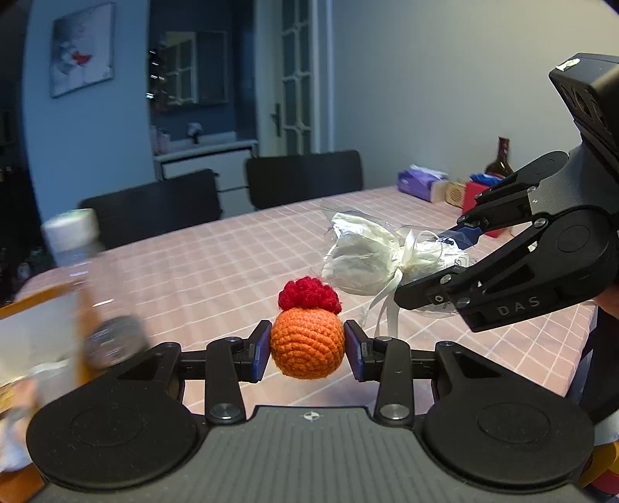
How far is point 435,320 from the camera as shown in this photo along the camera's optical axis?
0.389 m

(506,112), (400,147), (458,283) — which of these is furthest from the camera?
(400,147)

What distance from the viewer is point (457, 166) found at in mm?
836

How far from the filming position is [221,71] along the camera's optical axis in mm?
2074

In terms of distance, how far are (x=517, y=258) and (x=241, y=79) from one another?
252.6cm

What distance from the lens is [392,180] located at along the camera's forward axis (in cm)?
112.0

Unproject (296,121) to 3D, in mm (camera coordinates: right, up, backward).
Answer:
(-118, 908, -1748)

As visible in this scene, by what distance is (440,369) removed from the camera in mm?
86

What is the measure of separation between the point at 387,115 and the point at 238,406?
1.176 metres

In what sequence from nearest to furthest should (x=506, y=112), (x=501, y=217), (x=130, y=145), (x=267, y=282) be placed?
(x=501, y=217) < (x=267, y=282) < (x=506, y=112) < (x=130, y=145)

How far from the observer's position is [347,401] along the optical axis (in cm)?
27.9

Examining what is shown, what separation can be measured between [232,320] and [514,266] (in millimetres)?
362

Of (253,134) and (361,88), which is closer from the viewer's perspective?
(361,88)

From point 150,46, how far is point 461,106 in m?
2.377

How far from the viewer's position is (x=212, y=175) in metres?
0.757

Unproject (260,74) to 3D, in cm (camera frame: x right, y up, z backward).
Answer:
(-40.1, 135.4, -177.0)

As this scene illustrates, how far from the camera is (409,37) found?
2.554 ft

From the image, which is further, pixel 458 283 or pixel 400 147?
pixel 400 147

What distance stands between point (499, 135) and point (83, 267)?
3.105 feet

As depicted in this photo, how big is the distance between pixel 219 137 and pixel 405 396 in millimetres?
2692

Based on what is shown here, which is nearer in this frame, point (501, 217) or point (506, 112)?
point (501, 217)

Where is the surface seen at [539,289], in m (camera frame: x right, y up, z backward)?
(0.098, -0.013, -0.097)

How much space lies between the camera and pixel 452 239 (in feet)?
0.631
